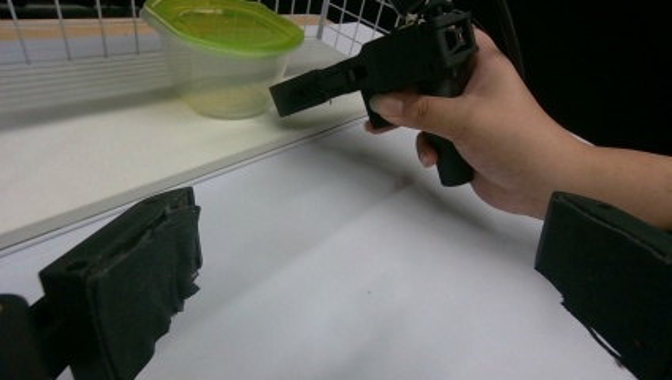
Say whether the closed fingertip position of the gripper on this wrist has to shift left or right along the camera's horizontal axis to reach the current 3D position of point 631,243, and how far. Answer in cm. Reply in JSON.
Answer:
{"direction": "right", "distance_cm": 4.8}

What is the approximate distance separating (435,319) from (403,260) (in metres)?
0.041

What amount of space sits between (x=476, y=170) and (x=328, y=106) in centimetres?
15.1

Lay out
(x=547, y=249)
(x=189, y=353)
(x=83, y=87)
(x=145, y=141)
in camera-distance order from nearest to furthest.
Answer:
(x=547, y=249) → (x=189, y=353) → (x=145, y=141) → (x=83, y=87)

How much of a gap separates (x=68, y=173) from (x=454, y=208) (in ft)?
0.856

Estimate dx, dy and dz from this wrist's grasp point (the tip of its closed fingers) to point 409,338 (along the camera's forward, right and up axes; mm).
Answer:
(69, 30, -71)

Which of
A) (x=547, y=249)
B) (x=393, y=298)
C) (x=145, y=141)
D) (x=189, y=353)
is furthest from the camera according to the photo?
(x=145, y=141)

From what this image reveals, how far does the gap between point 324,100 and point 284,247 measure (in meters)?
0.104

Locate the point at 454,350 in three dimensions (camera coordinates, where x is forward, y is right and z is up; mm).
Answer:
(184, 63, -87)

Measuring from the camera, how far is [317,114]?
307 millimetres

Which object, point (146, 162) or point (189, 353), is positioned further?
point (146, 162)

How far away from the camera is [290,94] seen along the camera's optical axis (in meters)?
0.244

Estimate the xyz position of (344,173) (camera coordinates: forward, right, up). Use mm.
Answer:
(277, 7, 14)

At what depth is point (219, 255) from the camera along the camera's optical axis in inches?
7.51

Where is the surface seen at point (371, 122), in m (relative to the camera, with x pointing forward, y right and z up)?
(0.249, 0.026, 0.049)

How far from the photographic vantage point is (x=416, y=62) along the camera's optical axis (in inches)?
7.83

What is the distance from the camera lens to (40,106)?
0.219 m

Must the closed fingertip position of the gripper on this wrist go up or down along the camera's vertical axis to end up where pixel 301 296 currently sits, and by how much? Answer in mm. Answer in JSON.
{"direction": "down", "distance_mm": 50}

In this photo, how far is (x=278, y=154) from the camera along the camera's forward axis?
0.272 metres

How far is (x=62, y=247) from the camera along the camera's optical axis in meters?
0.170

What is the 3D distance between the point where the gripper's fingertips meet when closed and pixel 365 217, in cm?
13.2

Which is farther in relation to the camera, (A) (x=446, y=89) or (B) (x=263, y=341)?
(A) (x=446, y=89)

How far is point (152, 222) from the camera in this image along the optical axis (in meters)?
0.072

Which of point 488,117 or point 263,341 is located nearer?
point 263,341

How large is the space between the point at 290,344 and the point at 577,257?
5.12 inches

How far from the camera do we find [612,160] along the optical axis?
0.205m

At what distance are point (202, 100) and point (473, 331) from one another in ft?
0.775
